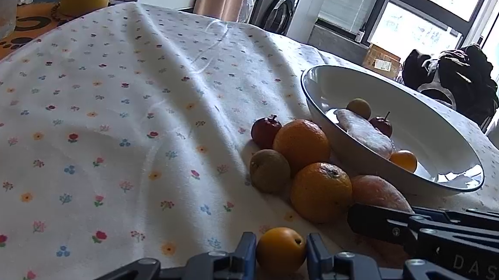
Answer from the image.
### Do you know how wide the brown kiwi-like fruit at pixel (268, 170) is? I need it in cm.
2.7 cm.

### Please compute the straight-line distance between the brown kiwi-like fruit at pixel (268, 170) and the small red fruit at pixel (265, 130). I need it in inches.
2.0 in.

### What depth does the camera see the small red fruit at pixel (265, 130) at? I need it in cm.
24.2 cm.

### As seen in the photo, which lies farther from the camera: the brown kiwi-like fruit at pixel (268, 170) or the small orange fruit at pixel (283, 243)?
The brown kiwi-like fruit.

